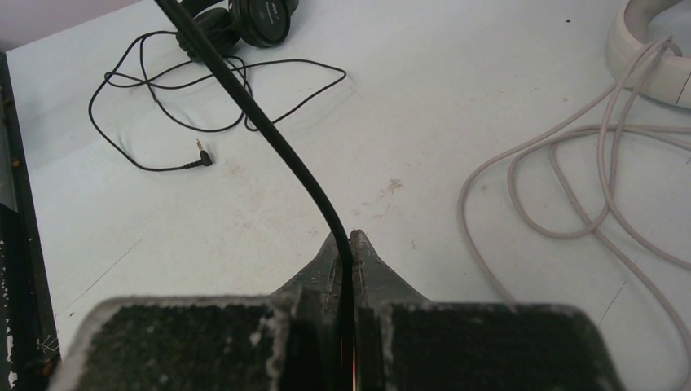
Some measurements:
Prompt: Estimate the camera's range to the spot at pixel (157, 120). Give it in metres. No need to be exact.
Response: 0.36 m

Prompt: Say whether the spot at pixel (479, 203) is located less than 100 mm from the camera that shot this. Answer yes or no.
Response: no

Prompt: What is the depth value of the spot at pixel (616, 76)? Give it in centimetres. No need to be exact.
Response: 33 cm

